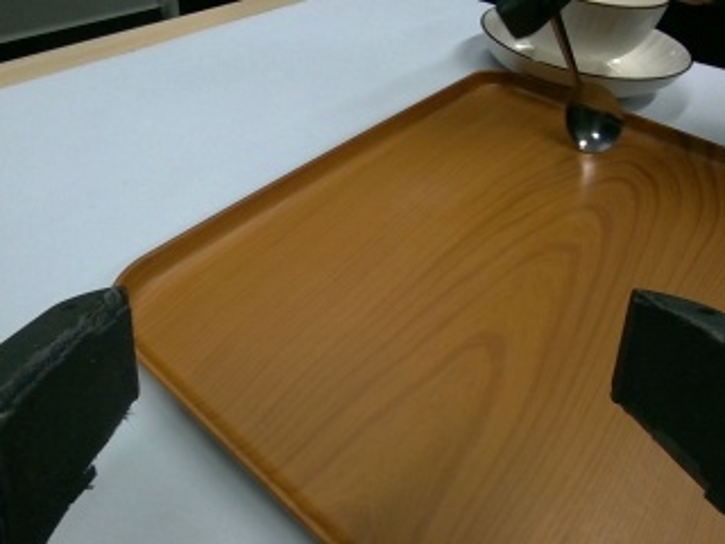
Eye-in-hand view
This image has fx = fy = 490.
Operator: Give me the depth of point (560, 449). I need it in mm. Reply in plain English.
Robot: From where the picture was taken, point (560, 449) is about 194 mm away.
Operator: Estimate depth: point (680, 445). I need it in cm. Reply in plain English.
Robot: The depth of point (680, 445) is 8.3 cm.
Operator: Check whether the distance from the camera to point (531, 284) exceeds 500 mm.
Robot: No
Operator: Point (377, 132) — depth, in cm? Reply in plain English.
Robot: The estimated depth of point (377, 132) from the camera is 33.5 cm.
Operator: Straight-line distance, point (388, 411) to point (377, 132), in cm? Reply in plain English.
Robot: Going straight from point (388, 411) to point (377, 132) covers 20.4 cm.
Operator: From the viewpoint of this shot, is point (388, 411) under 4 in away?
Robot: No
